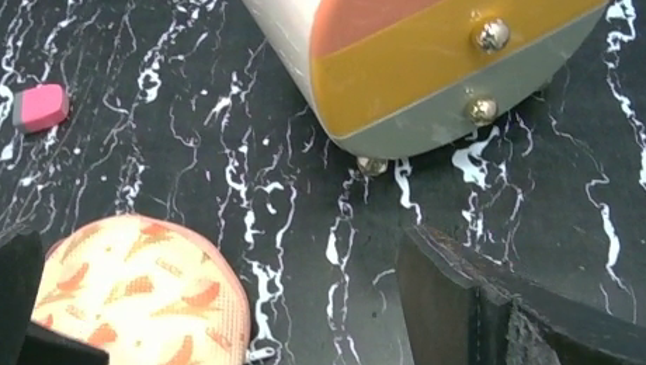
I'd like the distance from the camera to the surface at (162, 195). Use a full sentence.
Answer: In this image, the depth of the surface at (162, 195) is roughly 0.527 m.
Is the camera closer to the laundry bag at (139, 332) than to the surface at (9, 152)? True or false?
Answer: True
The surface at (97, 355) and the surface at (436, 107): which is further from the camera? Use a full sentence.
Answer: In terms of distance to the camera, between the surface at (97, 355) and the surface at (436, 107) the larger belongs to the surface at (436, 107).
